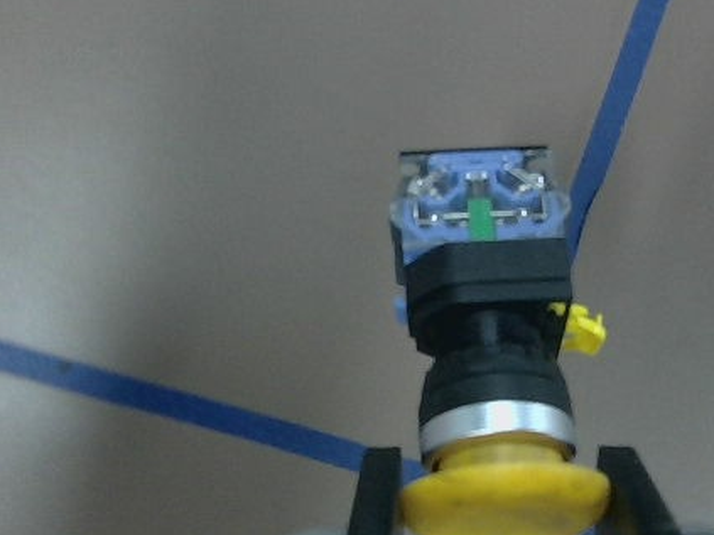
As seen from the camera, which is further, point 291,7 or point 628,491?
point 291,7

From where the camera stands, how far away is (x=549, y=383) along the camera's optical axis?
14.2cm

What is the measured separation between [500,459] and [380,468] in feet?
0.077

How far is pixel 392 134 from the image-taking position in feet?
0.839

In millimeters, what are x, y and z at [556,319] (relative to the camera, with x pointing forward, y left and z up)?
(154, -39, -10)

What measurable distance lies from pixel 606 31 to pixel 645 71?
0.061 feet

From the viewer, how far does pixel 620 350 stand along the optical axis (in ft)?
0.858

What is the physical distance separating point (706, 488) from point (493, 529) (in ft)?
0.545

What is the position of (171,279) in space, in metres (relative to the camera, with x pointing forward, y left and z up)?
(0.257, 0.058, -0.004)

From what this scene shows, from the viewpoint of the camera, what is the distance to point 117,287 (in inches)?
10.10

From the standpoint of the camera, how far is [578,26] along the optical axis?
0.256 meters

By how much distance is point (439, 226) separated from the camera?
167mm

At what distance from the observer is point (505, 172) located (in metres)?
0.175

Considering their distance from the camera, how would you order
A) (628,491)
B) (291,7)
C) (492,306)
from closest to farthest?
1. (628,491)
2. (492,306)
3. (291,7)

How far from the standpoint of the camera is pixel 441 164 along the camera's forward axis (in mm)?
178

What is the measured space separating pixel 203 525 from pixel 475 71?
0.172m

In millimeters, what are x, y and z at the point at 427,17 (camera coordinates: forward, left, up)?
(255, -23, 79)

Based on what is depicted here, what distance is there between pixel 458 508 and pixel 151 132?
0.168 meters

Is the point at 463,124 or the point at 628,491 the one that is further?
the point at 463,124

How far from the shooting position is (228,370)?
0.259 m

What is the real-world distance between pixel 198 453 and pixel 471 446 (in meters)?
0.146

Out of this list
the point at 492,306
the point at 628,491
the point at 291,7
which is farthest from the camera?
the point at 291,7

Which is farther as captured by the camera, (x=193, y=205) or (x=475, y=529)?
(x=193, y=205)
